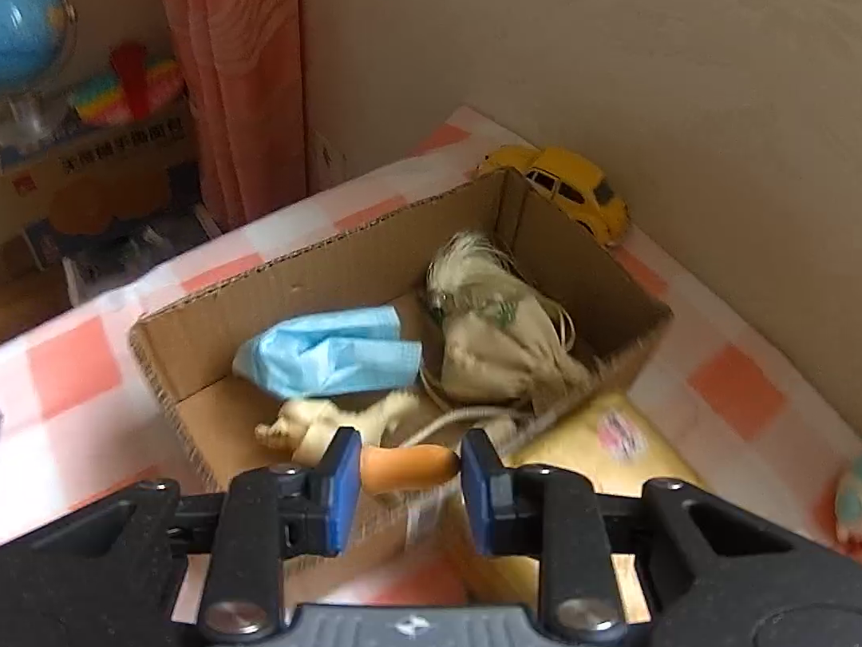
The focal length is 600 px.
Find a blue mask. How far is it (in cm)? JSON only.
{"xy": [353, 350], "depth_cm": 28.5}
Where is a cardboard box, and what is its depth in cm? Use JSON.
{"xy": [88, 188], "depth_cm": 84.5}
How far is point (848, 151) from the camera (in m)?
0.26
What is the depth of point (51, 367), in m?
0.31
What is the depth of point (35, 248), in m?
0.85
